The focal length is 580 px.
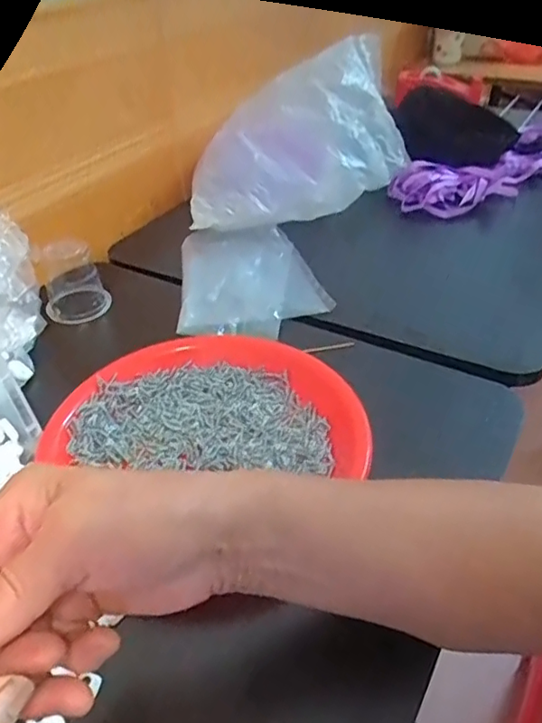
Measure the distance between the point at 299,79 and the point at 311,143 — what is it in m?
0.07

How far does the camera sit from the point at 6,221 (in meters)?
0.49

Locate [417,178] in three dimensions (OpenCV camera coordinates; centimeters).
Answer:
(19.4, -24.2, 76.6)

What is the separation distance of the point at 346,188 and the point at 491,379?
0.32m

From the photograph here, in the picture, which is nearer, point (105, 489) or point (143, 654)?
point (105, 489)

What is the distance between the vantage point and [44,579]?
21.6cm

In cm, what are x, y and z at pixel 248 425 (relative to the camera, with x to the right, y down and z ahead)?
(-1.7, 4.8, 44.1)

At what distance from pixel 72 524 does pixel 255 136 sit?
565 millimetres

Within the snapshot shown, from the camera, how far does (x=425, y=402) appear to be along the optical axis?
1.728 ft

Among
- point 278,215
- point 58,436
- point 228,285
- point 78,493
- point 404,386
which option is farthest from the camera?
point 278,215

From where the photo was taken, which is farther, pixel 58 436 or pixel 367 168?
pixel 367 168

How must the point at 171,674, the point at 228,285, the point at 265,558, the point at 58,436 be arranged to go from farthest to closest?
the point at 228,285
the point at 58,436
the point at 171,674
the point at 265,558

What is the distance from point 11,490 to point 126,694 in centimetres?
16.8

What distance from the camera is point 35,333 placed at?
538 millimetres

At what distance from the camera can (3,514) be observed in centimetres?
23.0

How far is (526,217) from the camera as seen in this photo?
841 mm

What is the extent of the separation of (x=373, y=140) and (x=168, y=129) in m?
0.26

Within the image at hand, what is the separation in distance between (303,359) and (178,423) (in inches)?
4.47

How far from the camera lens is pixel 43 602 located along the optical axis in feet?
0.71

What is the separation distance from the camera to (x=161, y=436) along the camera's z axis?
0.44 m

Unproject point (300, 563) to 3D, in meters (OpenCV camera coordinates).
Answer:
(0.014, 0.093, 0.268)

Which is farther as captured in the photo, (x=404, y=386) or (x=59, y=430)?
(x=404, y=386)

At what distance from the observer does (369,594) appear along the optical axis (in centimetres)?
27.8
